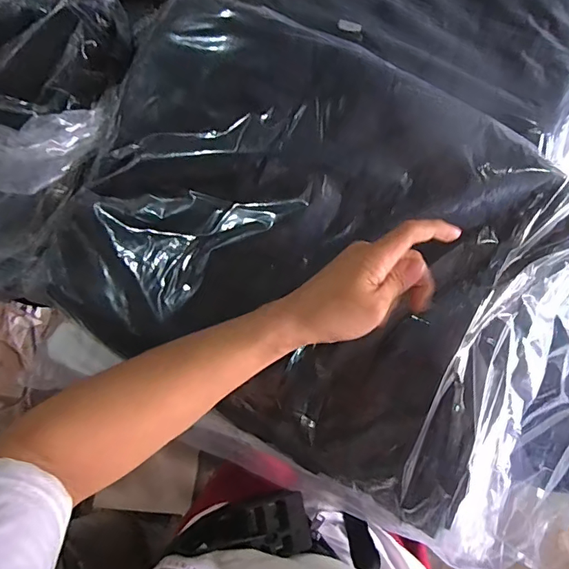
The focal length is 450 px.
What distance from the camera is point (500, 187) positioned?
1.405 ft

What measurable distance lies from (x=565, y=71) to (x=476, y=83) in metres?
0.102

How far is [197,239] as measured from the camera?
0.489 meters

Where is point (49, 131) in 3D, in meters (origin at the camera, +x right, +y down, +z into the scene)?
(-0.239, -0.161, 0.512)

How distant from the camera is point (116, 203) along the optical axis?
0.526m

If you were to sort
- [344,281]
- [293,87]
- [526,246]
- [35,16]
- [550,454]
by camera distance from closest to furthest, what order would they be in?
[344,281] → [550,454] → [526,246] → [293,87] → [35,16]

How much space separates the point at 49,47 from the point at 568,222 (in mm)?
636

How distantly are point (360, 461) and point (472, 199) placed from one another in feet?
0.927

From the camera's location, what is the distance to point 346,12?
534mm

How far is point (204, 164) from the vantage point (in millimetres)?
500

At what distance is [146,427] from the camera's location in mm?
363

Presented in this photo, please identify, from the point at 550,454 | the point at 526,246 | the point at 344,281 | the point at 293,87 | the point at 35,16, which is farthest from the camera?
the point at 35,16

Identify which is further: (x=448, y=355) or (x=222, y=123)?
(x=222, y=123)

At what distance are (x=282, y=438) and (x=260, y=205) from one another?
0.239 meters

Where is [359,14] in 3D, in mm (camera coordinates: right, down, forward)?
(96, -325, 530)

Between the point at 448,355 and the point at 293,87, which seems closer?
the point at 448,355

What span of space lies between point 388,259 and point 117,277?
0.300 meters

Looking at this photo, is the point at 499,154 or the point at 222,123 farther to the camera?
the point at 222,123

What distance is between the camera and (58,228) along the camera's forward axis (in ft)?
1.816

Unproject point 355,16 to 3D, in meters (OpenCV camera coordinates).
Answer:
(0.091, -0.322, 0.529)

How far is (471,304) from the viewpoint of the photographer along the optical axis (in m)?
0.410

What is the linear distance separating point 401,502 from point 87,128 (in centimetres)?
51.1

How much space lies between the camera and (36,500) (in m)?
0.315
